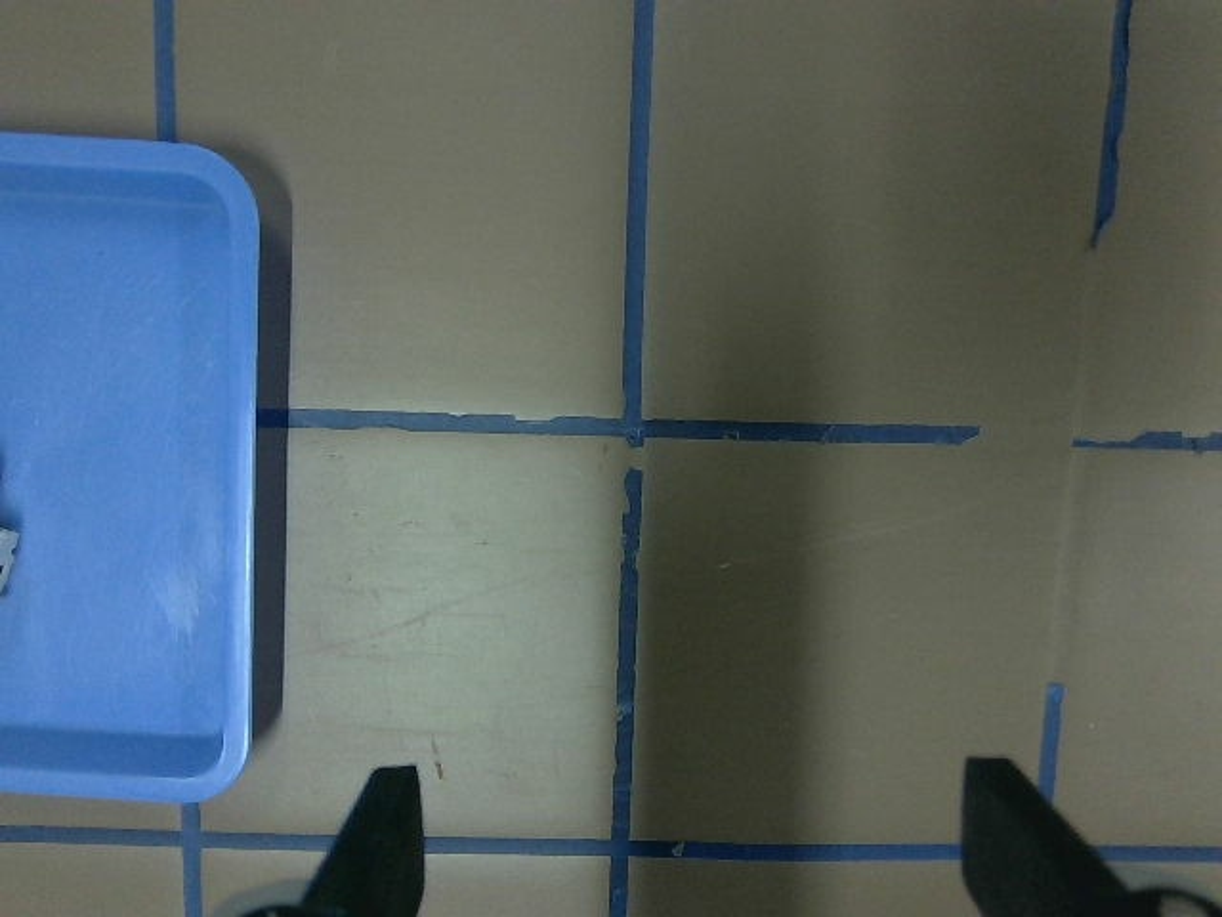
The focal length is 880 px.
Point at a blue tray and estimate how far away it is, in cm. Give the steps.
Position in the image: (128, 237)
Edge pixels: (128, 142), (128, 797)
Size in pixels = 797 - 142 = 655 px
True size ≈ 33.2 cm
Distance from the camera = focal length · true size / size in pixels = 880 · 33.2 / 655 = 44.6 cm
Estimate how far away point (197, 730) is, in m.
0.483
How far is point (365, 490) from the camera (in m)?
0.470
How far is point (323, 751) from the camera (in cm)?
48.9
